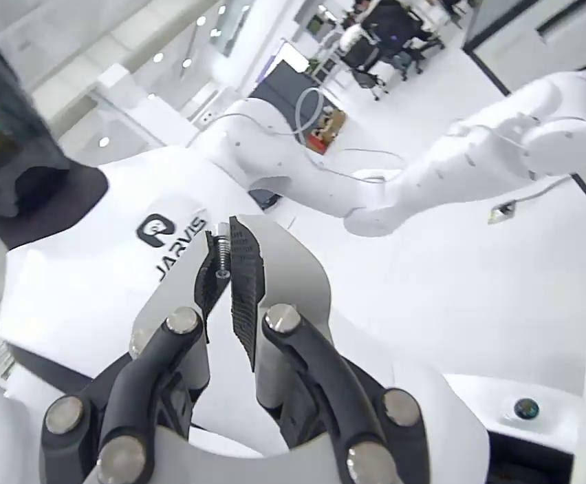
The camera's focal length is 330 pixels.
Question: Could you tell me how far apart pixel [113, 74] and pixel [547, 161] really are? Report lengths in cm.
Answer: Approximately 533.9 cm.

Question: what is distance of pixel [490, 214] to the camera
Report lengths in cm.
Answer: I'd say 159.6 cm.

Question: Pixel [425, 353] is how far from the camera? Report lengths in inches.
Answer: The depth is 55.4 in.

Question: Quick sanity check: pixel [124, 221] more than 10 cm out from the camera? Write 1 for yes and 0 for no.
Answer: 1

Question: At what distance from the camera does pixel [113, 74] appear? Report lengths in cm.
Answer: Maybe 428.9 cm.

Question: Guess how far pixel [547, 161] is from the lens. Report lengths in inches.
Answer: Looks like 15.1 in.

